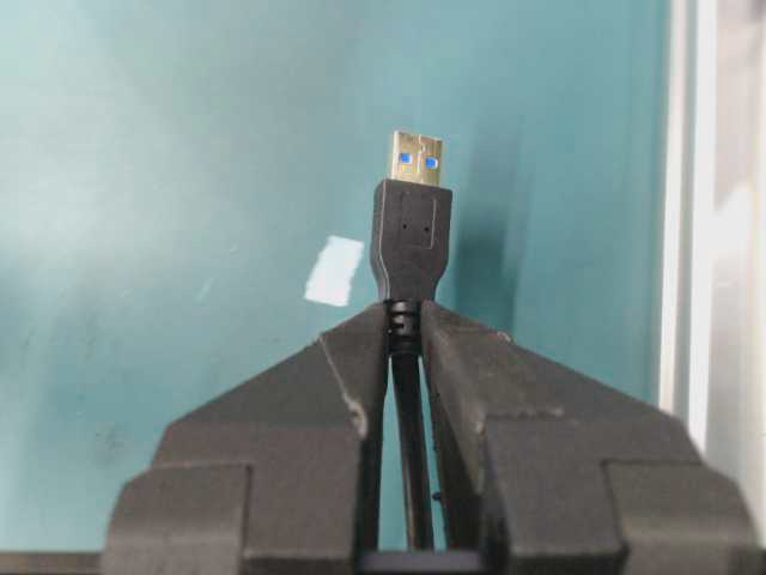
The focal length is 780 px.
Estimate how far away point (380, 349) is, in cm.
12.7
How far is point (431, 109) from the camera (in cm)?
21.2
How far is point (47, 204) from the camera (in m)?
0.21
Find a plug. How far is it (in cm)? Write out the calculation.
Pixel: (411, 216)
Opposite edges: (374, 215), (449, 219)
Size in pixels = √((449 − 374)² + (219 − 215)²) = 75 px
Real size ≈ 1.6 cm
Depth = focal length × real size ÷ size in pixels = 780 × 1.6 ÷ 75 = 16.6 cm
